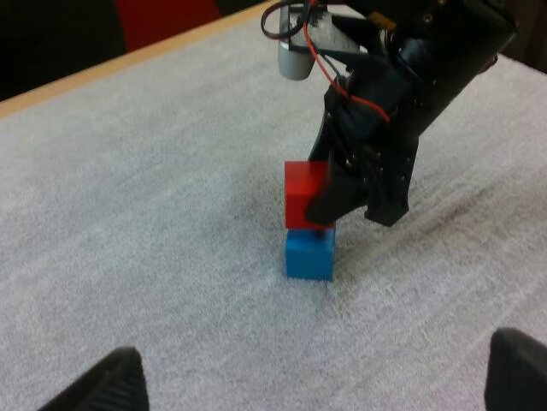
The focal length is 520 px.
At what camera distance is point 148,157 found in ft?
1.711

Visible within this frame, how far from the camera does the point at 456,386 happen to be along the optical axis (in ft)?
1.136

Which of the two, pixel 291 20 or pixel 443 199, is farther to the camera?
pixel 443 199

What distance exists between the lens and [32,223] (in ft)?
1.524

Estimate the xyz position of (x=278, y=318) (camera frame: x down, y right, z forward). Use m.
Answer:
(0.077, -0.005, 0.390)

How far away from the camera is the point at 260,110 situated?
56.3cm

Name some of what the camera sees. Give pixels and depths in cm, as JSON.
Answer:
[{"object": "red cube", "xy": [303, 193], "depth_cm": 35.4}, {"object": "blue cube", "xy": [308, 255], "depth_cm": 39.1}]

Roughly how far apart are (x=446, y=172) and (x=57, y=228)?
1.158ft

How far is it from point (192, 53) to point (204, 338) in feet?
1.324

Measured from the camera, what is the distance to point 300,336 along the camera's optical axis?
0.378 m

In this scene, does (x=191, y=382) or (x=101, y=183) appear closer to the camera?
(x=191, y=382)

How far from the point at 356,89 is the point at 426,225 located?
17.2cm

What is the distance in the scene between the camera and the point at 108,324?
392 millimetres

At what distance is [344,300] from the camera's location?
39.5 centimetres

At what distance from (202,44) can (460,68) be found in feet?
1.490

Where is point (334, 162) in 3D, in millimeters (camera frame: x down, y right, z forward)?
(-34, 32, 335)

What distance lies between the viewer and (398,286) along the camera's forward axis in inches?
15.82
